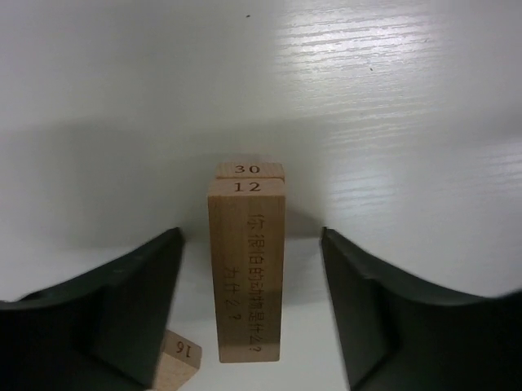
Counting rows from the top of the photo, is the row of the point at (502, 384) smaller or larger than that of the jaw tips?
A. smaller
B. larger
B. larger
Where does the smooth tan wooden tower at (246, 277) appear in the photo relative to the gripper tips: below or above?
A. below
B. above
A. below
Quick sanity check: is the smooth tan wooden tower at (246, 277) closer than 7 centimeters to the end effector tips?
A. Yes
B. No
A. Yes
